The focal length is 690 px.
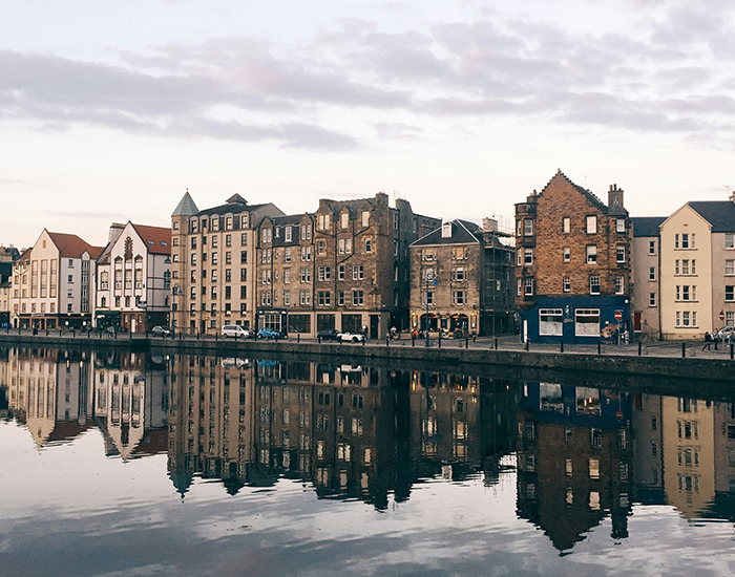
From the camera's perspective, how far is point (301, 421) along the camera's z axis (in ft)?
103

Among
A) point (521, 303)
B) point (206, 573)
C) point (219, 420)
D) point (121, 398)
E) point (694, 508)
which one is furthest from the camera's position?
point (521, 303)

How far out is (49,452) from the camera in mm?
25172

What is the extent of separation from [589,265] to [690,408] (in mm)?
34429

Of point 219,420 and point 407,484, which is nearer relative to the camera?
point 407,484

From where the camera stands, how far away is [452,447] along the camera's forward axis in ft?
84.4

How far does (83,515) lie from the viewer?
17.2m

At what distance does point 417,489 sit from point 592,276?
5205 cm

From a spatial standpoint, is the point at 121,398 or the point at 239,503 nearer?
the point at 239,503

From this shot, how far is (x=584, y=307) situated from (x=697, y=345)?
10.6 metres

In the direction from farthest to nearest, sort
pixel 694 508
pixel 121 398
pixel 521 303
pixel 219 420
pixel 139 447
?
pixel 521 303
pixel 121 398
pixel 219 420
pixel 139 447
pixel 694 508

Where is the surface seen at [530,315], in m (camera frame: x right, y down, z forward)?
(16.23, 2.66, 68.50)

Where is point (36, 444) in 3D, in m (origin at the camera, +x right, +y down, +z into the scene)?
(-12.90, 6.07, 26.84)

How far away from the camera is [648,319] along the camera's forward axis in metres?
70.4

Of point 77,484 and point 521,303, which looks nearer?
point 77,484

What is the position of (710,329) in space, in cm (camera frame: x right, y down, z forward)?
(3373, 408, 6781)

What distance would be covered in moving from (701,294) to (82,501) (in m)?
65.1

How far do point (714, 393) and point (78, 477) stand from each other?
34015mm

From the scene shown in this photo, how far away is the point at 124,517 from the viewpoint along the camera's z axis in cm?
1711

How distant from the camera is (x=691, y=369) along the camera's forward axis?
44.0 metres

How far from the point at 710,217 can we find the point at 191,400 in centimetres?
5641

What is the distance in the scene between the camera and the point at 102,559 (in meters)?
14.1

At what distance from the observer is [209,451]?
996 inches
